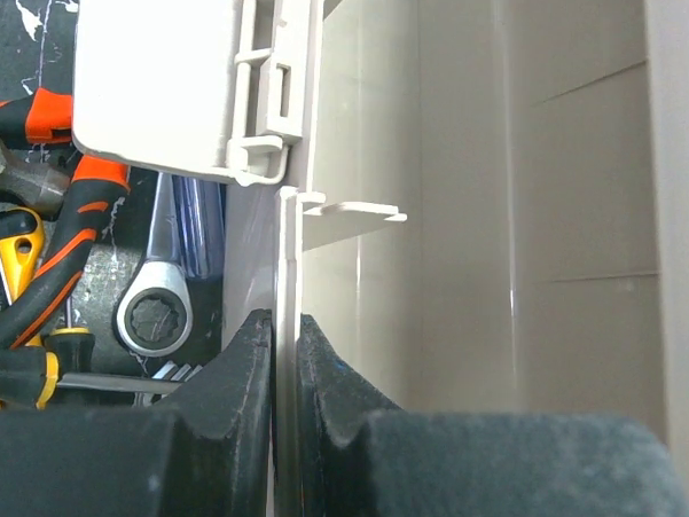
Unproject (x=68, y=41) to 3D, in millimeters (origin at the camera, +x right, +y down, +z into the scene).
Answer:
(-120, -95, 204)

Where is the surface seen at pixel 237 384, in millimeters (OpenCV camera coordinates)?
(-19, 23, 87)

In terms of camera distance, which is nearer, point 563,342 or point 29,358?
point 29,358

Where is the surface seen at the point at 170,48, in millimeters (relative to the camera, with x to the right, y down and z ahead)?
(-45, -54, 123)

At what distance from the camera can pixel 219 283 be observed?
0.740ft

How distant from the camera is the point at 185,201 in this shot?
0.695 ft

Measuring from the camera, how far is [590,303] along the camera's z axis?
0.705ft

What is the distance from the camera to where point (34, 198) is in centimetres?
17.6

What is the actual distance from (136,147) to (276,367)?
6.4 centimetres

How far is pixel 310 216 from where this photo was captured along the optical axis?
134mm

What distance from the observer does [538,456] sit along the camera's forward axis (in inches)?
1.29

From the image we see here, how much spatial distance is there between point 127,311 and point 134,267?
0.022 meters

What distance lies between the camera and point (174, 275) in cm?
20.7

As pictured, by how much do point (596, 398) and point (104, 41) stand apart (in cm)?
21.4

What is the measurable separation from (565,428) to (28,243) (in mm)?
198

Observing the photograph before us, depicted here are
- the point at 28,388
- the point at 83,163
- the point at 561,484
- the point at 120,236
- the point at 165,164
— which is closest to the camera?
the point at 561,484

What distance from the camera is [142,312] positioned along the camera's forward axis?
0.206 m

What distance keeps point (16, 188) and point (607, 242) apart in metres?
0.232

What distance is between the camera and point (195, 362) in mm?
217

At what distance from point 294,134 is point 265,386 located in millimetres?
68

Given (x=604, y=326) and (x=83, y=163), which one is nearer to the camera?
(x=83, y=163)

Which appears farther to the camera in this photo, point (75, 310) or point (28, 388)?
point (75, 310)

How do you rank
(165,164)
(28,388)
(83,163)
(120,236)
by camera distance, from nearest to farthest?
(165,164) → (28,388) → (83,163) → (120,236)
